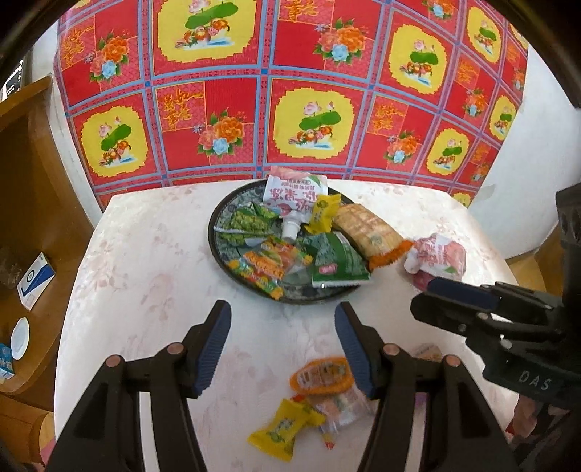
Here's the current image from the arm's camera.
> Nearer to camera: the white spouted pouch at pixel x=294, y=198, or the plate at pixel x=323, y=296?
The plate is closer to the camera.
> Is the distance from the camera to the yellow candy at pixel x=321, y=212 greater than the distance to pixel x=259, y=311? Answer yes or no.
Yes.
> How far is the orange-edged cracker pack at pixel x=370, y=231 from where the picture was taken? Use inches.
The depth is 7.8 inches.
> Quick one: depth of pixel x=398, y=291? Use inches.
Depth: 8.1 inches.
